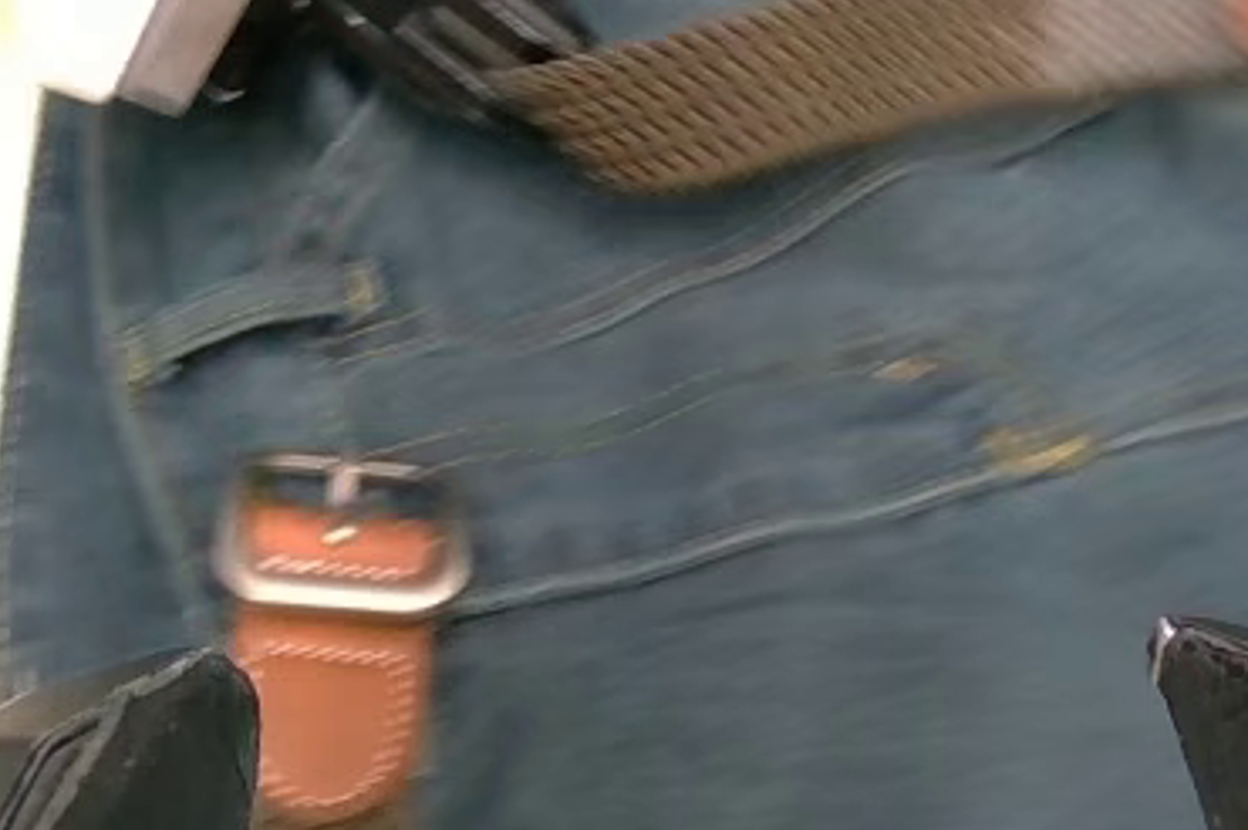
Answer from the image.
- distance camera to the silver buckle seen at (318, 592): 23 centimeters
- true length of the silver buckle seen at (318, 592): 4 centimeters
